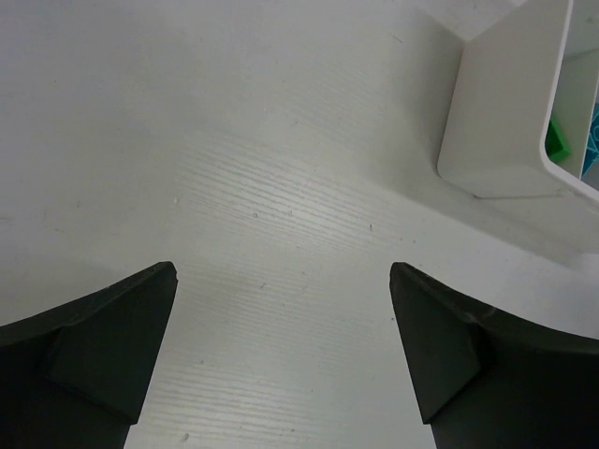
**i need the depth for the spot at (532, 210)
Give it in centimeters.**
30

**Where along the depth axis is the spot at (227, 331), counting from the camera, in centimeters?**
23

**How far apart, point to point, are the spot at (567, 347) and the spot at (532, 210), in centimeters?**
28

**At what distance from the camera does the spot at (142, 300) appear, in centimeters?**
12

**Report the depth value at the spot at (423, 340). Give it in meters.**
0.11

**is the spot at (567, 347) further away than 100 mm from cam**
nope

